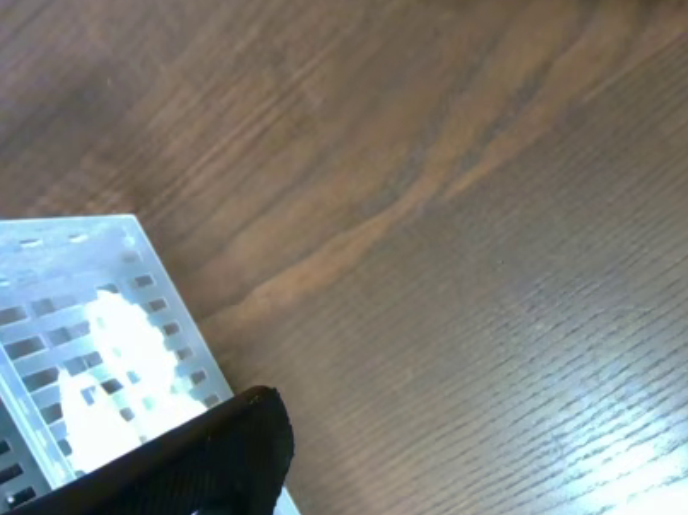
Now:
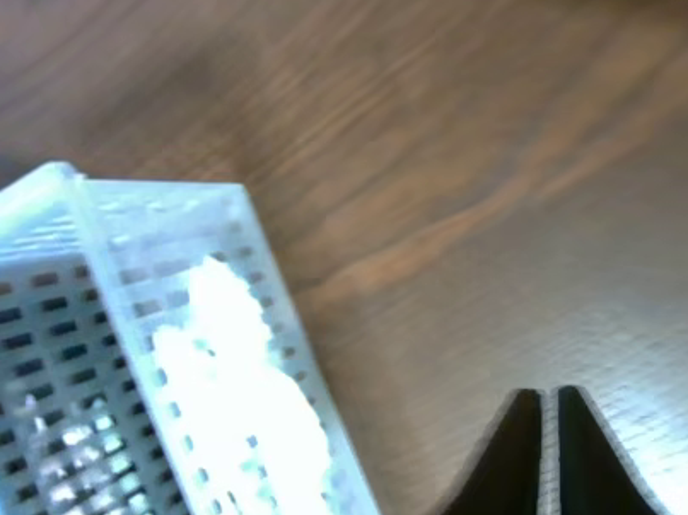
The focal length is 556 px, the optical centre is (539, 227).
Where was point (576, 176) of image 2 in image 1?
[481, 172]
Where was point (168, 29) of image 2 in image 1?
[54, 54]
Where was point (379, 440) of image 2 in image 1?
[312, 456]
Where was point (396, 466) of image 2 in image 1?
[332, 480]
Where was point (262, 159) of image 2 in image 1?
[166, 181]
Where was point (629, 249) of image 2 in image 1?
[539, 239]
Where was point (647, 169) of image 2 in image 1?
[549, 160]
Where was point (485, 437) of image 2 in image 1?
[418, 440]
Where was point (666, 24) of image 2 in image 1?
[554, 18]
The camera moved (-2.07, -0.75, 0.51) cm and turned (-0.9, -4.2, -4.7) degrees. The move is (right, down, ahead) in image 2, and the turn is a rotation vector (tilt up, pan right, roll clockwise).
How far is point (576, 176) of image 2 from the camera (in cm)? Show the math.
Same point in image 1: (481, 172)
Lens distortion: small
Without the rotation = (481, 172) rotated by (0.9, 4.2, 4.7) degrees = (527, 161)
Shift in x = 527 − 576 = -49 px
Pixels from centre = 527 − 539 = -12 px
Depth = (focal length × move right − pixels from centre × move ahead) ÷ shift = (556 × (-2.07) − (-12) × 0.51) ÷ (-49) = (-1150.92 − (-6.12)) ÷ (-49) = -1144.8 ÷ (-49) = 23.4 cm
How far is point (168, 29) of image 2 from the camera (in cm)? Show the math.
Same point in image 1: (54, 54)
Lens distortion: small
Without the rotation = (54, 54) rotated by (0.9, 4.2, 4.7) degrees = (134, 19)
Shift in x = 134 − 168 = -34 px
Pixels from centre = 134 − 539 = -405 px
Depth = (focal length × move right − pixels from centre × move ahead) ÷ shift = (556 × (-2.07) − (-405) × 0.51) ÷ (-34) = (-1150.92 − (-206.55)) ÷ (-34) = -944.37 ÷ (-34) = 27.8 cm
